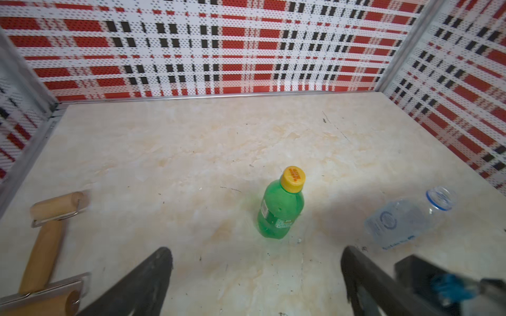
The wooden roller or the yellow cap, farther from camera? The wooden roller.
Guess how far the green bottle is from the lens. 24.8 centimetres.
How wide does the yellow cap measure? 2.8 centimetres.
